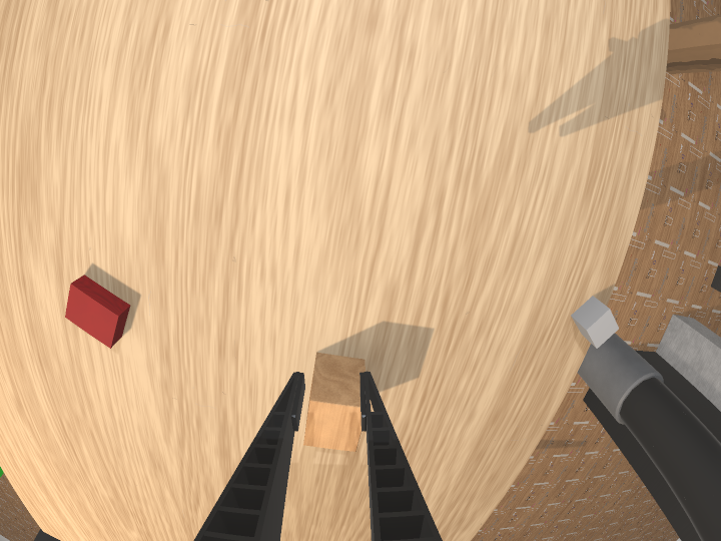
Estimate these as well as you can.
Check whether the distance from the camera to the block @ (334,403) is below 49 centimetres. True or false?
True

which is deeper the point at (115,375) or the point at (523,58)
point at (115,375)

Does the point at (57,273) or the point at (290,503) sit farther from the camera?
point at (290,503)

